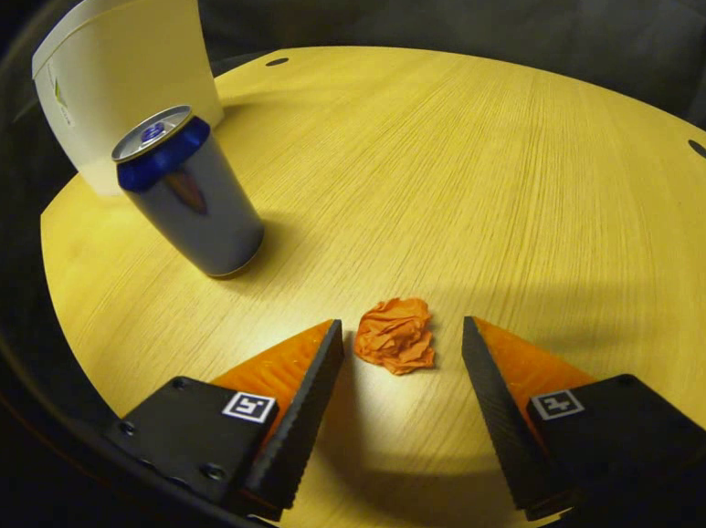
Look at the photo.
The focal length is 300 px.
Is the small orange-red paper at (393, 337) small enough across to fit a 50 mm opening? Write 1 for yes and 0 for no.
1
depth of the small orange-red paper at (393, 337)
13.2 cm or so.
